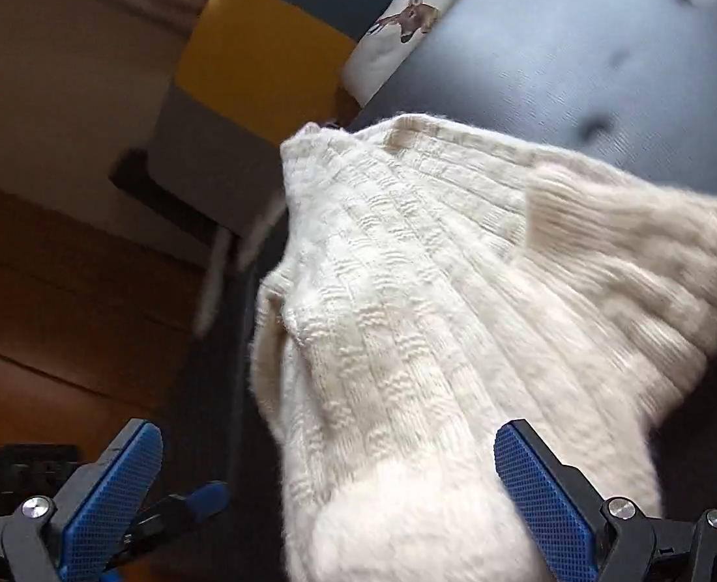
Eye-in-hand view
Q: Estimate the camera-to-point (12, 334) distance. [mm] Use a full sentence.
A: From the lens, point (12, 334) is about 1128 millimeters away.
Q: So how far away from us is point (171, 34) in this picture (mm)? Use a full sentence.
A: The camera sees point (171, 34) at a depth of 1045 millimeters.
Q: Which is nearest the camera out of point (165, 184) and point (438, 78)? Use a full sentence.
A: Of the two, point (165, 184) and point (438, 78), the one nearest the camera is point (438, 78).
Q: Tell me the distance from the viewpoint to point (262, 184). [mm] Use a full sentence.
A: From the lens, point (262, 184) is about 1187 millimeters away.
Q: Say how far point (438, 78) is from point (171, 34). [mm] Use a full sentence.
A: The distance separating point (438, 78) and point (171, 34) is roughly 1170 millimeters.
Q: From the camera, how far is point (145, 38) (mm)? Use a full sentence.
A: Point (145, 38) has a depth from the camera of 1033 millimeters.
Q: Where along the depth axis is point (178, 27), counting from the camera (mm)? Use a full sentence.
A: Point (178, 27) is at a depth of 970 millimeters.
